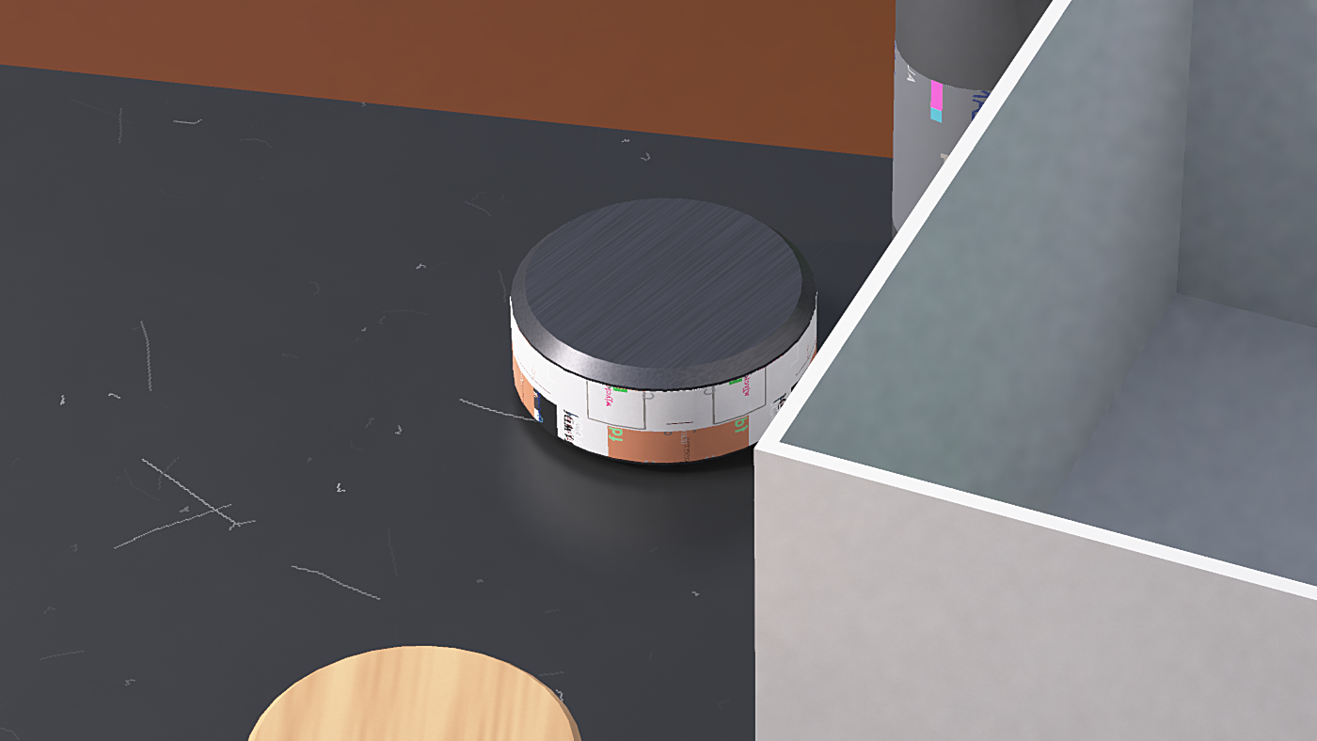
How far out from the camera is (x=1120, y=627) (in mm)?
1191

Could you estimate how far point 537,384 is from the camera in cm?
146.5

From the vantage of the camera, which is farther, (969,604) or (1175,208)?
(1175,208)

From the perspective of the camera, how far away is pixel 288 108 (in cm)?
159.9

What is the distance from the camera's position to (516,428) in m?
1.480

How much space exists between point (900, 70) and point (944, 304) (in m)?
0.195

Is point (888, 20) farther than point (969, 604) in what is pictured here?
Yes

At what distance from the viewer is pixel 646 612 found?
55.84 inches

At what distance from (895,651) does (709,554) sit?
21.6 cm

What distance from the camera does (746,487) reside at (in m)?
1.458

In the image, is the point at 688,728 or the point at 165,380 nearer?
the point at 688,728

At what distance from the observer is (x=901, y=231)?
126.7cm

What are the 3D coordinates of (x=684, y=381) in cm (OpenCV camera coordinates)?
(0.7, 0.3, 144.3)

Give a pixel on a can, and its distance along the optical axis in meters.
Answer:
(661, 331), 1.456 meters

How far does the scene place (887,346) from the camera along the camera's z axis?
1.267m

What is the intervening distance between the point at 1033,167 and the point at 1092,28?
4.5cm

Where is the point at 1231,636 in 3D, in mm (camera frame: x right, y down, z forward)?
(127, 59, 1178)

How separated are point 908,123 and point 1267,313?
0.384ft
